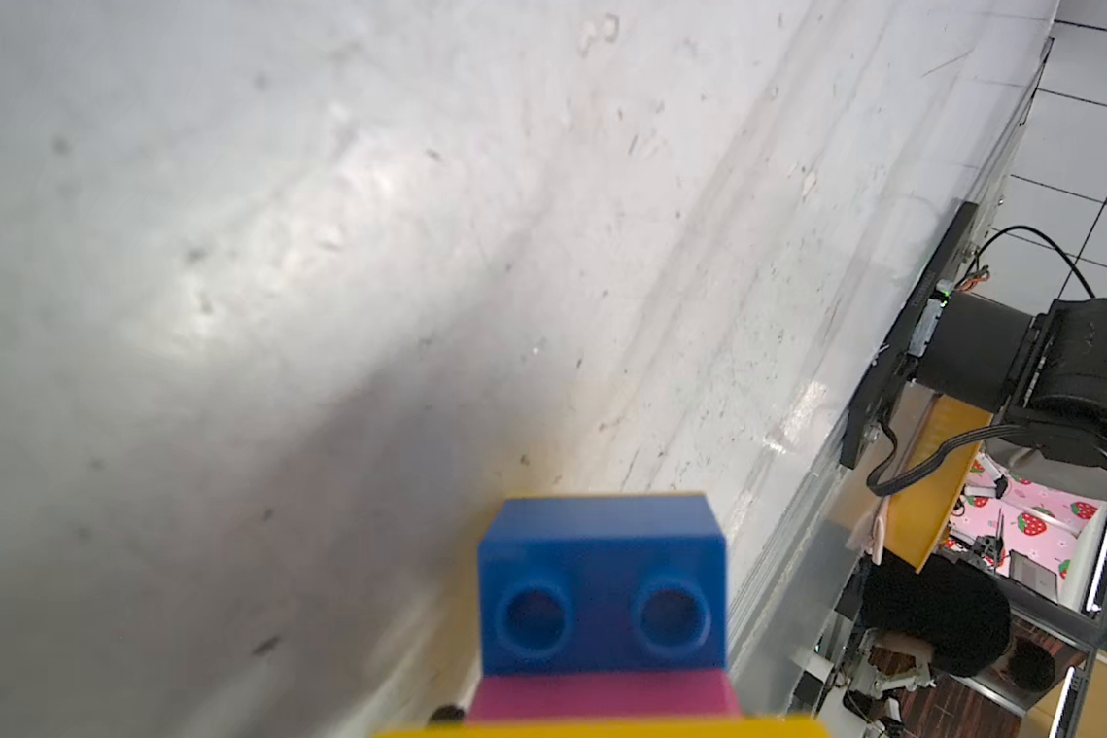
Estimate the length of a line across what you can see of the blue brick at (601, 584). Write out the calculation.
Actual span ~ 3.1 cm
Edge pixels: (480, 588), (725, 580)
Span in pixels = sqrt((725 - 480)**2 + (588 - 580)**2) = 245 px
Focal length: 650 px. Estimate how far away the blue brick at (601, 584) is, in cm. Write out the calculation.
Depth = focal length * actual span / span in pixels = 650 * 3.1 / 245 = 8.2 cm
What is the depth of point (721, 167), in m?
0.121
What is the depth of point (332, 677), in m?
0.089
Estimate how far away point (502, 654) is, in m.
0.080
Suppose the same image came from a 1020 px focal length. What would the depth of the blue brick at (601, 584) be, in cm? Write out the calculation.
Depth = focal length * actual span / span in pixels = 1020 * 3.1 / 245 = 12.9 cm
